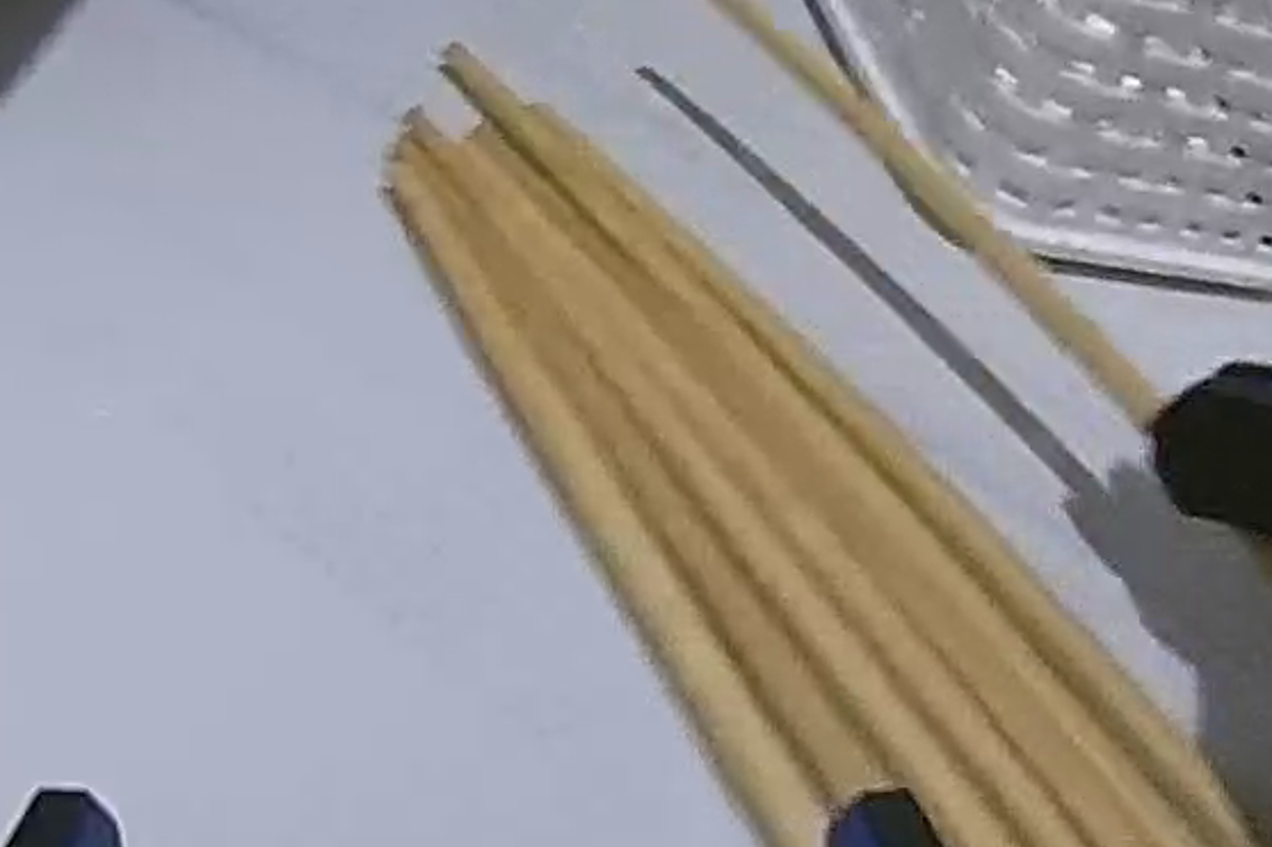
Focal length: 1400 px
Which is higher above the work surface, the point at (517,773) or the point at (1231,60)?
the point at (1231,60)
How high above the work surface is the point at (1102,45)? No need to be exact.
48 mm
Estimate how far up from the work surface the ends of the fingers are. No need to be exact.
21 mm
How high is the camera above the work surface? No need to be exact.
140 mm
